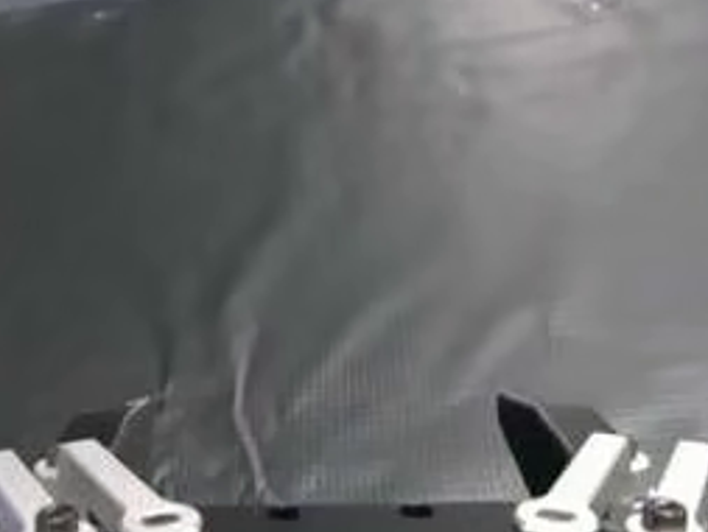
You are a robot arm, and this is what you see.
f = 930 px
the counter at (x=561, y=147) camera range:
374 mm
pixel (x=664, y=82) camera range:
392 mm
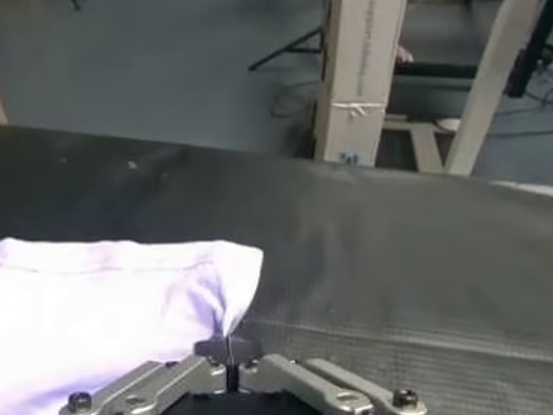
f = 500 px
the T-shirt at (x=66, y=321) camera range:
235 mm
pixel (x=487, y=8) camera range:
2823 mm
